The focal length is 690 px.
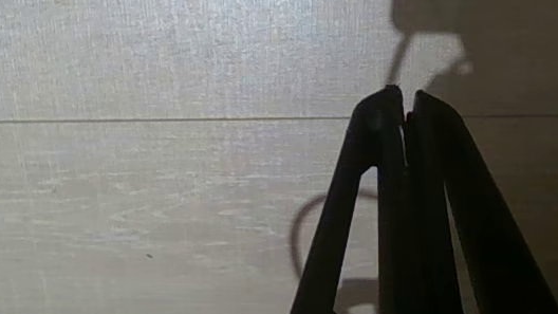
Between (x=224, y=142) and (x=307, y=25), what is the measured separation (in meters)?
0.10

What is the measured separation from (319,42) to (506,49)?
0.12m

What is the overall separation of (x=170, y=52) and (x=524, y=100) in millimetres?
237

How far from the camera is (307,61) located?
17.75 inches

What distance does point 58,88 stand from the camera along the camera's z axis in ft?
1.56

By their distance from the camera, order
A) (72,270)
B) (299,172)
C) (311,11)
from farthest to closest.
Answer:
(72,270)
(299,172)
(311,11)

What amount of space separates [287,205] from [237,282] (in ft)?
0.25

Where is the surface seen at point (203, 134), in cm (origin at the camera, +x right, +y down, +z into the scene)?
(-5.0, -1.6, 47.7)

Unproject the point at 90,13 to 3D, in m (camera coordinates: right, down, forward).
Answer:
(-0.120, -0.094, 0.455)

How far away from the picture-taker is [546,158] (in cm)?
45.8

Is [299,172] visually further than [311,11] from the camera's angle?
Yes

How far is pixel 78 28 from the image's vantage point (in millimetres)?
460

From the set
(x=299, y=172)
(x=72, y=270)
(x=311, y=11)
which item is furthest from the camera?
(x=72, y=270)

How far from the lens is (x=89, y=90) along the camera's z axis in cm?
47.5

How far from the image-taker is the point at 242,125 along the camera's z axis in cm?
47.2

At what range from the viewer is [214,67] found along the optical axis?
459 millimetres

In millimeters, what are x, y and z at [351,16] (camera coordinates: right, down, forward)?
(48, -91, 437)

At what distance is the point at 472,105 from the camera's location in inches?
17.66

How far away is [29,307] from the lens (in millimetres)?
547

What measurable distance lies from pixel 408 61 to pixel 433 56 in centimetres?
1.7

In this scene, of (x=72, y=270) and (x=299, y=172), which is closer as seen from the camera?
(x=299, y=172)

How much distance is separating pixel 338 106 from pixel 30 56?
8.16 inches
